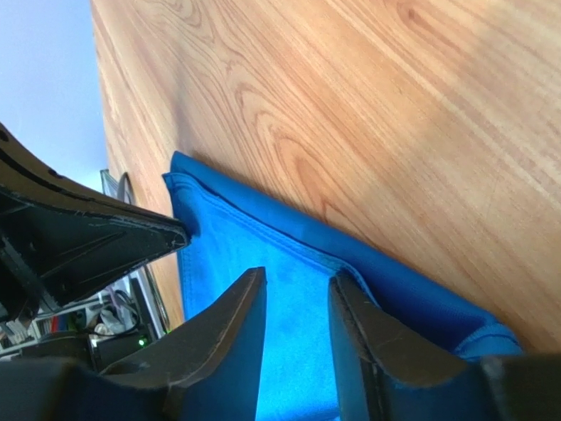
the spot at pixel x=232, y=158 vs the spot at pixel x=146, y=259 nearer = The spot at pixel x=232, y=158
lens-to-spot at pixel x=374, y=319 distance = 9.6 centimeters
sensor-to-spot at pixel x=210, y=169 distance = 24.5 centimeters
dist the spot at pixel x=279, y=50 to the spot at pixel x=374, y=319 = 10.5 centimeters
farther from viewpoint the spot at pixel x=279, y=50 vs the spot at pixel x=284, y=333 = The spot at pixel x=284, y=333
